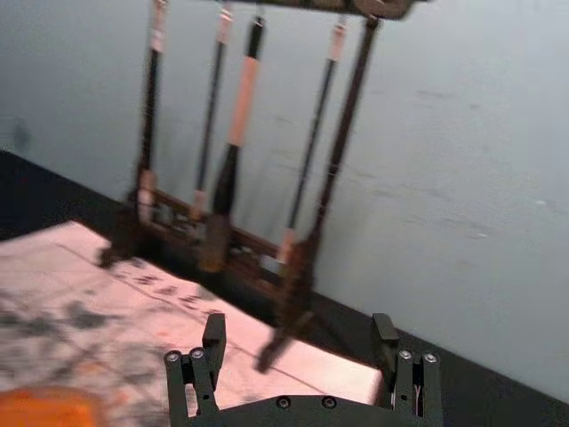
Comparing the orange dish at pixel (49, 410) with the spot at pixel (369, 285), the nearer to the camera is the orange dish at pixel (49, 410).
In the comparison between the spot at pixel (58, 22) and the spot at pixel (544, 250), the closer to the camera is the spot at pixel (544, 250).
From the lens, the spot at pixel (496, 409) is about 351 mm away.
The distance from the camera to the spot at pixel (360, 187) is 437 mm.
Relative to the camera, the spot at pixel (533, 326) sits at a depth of 382 mm.
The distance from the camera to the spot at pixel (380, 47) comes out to 397 mm.
